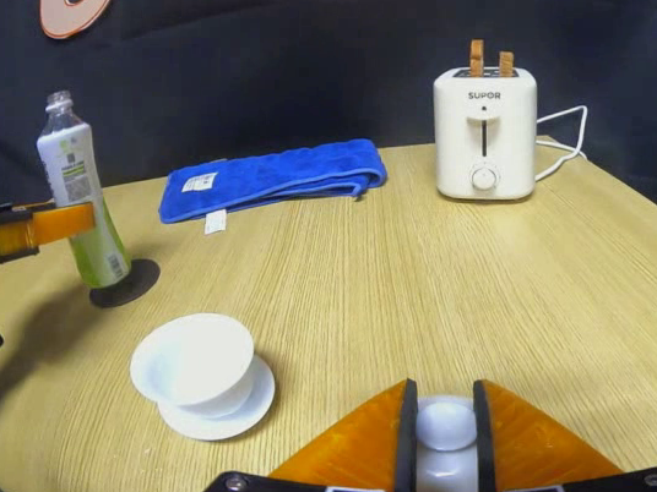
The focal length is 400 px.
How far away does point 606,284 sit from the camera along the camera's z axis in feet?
0.952

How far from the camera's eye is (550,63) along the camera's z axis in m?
0.586

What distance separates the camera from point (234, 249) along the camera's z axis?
0.482 meters

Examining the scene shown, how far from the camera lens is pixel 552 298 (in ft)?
0.970

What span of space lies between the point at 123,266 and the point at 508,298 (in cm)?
41.1

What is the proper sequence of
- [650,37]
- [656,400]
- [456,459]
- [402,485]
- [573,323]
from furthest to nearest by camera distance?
[650,37] → [573,323] → [656,400] → [456,459] → [402,485]

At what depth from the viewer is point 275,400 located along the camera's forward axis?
257 millimetres

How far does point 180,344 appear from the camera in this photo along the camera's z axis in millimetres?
259

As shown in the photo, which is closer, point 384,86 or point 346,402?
point 346,402

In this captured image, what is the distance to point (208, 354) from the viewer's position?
25.7cm

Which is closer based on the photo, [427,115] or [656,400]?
[656,400]

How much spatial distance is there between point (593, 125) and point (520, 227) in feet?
1.620

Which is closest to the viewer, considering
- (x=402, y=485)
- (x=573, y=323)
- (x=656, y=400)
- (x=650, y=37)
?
(x=402, y=485)

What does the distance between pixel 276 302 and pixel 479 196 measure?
307 millimetres

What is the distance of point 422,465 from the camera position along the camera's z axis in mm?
110

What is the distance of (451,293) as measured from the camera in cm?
33.4

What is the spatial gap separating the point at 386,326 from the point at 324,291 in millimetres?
82

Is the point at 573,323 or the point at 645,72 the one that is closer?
the point at 573,323

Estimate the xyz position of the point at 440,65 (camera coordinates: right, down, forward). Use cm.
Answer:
(18.6, -37.1, 62.1)

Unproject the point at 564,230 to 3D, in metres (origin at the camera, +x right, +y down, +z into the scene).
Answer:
(0.266, -0.017, 0.391)

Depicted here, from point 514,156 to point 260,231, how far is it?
34.8cm

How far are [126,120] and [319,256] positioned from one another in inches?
23.28

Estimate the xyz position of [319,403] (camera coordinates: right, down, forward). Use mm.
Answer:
(-12, 120, 249)
